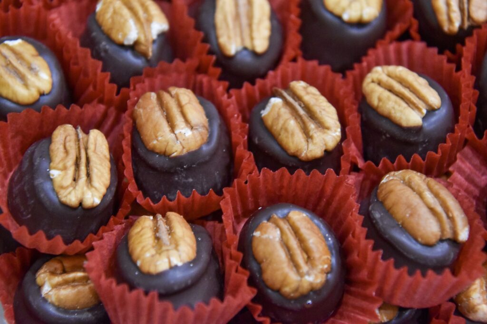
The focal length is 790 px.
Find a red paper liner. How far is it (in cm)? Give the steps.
Position in the image: (323, 204)
Endpoints: (249, 176), (381, 301)
Apparent span = sqrt((381 - 249)^2 + (301 - 176)^2) = 182 px
Real span: about 4.9 cm
Depth = focal length * real span / apparent span = 790 * 4.9 / 182 = 21.3 cm
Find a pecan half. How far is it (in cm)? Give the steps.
Position in the image: (423, 206)
Endpoints: (383, 178), (467, 238)
Apparent span = sqrt((467 - 383)^2 + (238 - 178)^2) = 103 px
Real span: about 2.6 cm
Depth = focal length * real span / apparent span = 790 * 2.6 / 103 = 19.9 cm
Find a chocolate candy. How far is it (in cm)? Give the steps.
Position in the image: (308, 300)
Endpoints: (258, 211), (323, 321)
Apparent span = sqrt((323 - 258)^2 + (321 - 211)^2) = 128 px
Real span: about 3.2 cm
Depth = focal length * real span / apparent span = 790 * 3.2 / 128 = 19.8 cm
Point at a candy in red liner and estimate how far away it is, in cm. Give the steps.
Position in the image: (227, 118)
Endpoints: (188, 219), (192, 74)
Apparent span = sqrt((192 - 188)^2 + (219 - 74)^2) = 145 px
Real span: about 4.1 cm
Depth = focal length * real span / apparent span = 790 * 4.1 / 145 = 22.3 cm
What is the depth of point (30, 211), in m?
0.202
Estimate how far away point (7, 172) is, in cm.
21.4
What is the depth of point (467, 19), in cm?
24.6
